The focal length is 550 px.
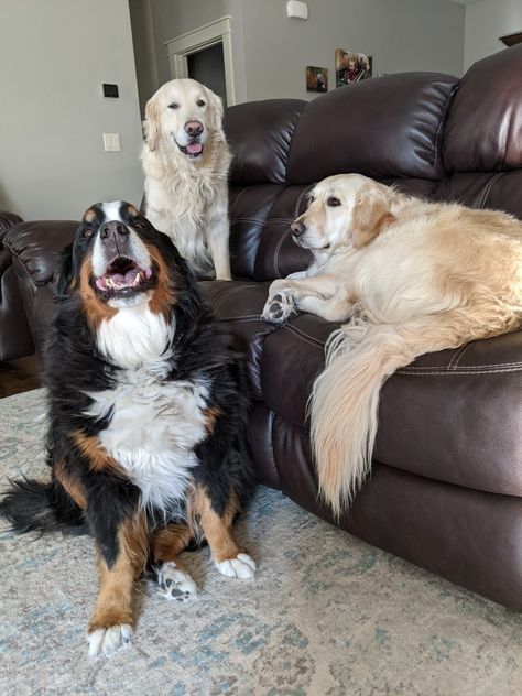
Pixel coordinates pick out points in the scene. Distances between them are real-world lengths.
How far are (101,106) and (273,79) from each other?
6.11ft

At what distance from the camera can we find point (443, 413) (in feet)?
3.52

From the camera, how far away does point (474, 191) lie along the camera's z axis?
1.95 m

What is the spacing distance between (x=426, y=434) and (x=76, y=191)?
11.9 feet

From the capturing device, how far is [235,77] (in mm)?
5000

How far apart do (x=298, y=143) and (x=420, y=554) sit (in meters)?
1.88

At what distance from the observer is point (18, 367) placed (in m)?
3.51

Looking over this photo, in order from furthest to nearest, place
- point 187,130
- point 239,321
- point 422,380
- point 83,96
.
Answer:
point 83,96 > point 187,130 > point 239,321 > point 422,380

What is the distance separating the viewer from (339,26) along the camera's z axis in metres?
5.62

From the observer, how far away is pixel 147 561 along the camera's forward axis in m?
1.38

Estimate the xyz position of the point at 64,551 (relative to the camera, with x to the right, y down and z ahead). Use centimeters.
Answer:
(-55, 57, 154)

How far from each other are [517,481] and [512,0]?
26.3 feet

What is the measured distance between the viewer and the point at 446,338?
1.18 m

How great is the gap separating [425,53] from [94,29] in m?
4.51

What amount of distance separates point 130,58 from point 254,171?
2.09 meters

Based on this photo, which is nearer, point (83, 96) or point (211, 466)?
point (211, 466)

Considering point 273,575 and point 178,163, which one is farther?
point 178,163

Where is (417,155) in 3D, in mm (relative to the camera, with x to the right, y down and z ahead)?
(597, -731, 2096)

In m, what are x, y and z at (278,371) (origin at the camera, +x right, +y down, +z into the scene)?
(0.05, 0.06, 1.47)

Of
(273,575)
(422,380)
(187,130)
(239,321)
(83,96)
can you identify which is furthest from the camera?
(83,96)

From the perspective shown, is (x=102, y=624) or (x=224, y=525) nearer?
(x=102, y=624)

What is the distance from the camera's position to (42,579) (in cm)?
142

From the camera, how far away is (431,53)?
685 centimetres
